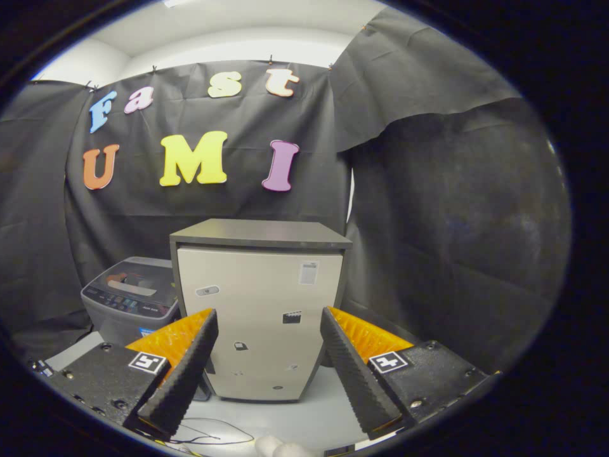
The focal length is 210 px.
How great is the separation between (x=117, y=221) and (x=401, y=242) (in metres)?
1.420

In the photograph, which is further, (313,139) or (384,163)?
(313,139)

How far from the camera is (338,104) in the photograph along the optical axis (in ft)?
3.066

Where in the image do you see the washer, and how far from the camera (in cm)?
(129, 304), 39.0 cm

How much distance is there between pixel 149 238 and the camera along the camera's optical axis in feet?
2.930

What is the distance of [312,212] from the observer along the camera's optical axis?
112.6 centimetres

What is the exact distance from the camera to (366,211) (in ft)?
3.113

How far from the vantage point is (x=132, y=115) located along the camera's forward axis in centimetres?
71.3

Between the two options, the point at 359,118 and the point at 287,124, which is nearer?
the point at 359,118

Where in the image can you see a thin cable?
(207,435)

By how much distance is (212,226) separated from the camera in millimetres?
529

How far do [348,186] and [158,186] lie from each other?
0.990 metres

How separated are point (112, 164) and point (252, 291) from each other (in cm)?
117.7

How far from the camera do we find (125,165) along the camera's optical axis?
778 millimetres

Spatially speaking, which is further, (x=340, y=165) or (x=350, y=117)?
(x=340, y=165)

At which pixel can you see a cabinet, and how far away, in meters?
[261, 317], 0.448 meters

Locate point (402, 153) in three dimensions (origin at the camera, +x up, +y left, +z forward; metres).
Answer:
(0.310, -0.369, 0.659)

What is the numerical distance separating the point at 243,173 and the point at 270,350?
906 mm

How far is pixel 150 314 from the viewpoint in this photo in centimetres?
38.9

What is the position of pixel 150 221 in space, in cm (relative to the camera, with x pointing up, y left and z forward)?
(5.4, 80.3, 88.1)
